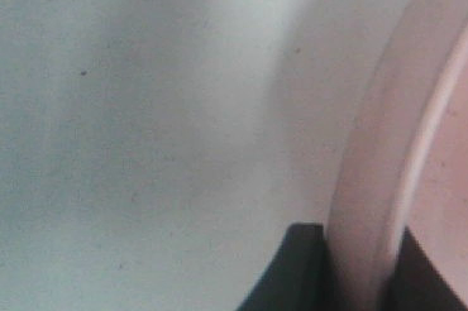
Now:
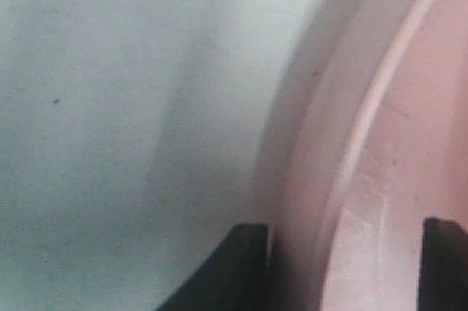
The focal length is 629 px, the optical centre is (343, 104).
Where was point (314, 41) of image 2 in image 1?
[298, 23]
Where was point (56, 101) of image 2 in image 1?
[83, 73]
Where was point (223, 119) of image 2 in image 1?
[221, 90]
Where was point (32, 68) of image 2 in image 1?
[64, 47]
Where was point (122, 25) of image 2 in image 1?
[135, 12]
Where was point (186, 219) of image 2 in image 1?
[192, 173]
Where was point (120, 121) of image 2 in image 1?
[135, 91]
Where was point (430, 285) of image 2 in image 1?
on the gripper
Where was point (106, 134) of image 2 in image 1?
[124, 101]
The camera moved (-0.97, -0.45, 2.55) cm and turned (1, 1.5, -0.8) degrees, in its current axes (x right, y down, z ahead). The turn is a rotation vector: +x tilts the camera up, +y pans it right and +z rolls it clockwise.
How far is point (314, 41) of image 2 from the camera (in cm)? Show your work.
Match in image 1: (298, 23)
Lens distortion: small
With the camera's turn undone = (298, 23) rotated by (-1, -1.5, 0.8) degrees = (283, 33)
Disparity in x = 283 - 314 = -31 px
Pixels from centre = 283 - 343 = -60 px
Depth = (focal length * move right - pixels from centre * move ahead) / disparity = (629 * (-0.97) - (-60) * 2.55) / (-31) = (-610.13 - (-153)) / (-31) = -457.13 / (-31) = 14.7 cm
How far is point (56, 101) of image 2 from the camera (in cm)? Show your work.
Match in image 1: (83, 73)
Lens distortion: small
With the camera's turn undone = (83, 73) rotated by (-1, -1.5, 0.8) degrees = (64, 80)
Disparity in y = 80 - 101 = -21 px
Pixels from centre = 80 - 104 = -24 px
Depth = (focal length * move down - pixels from centre * move ahead) / disparity = (629 * (-0.45) - (-24) * 2.55) / (-21) = (-283.05 - (-61.2)) / (-21) = -221.85 / (-21) = 10.6 cm
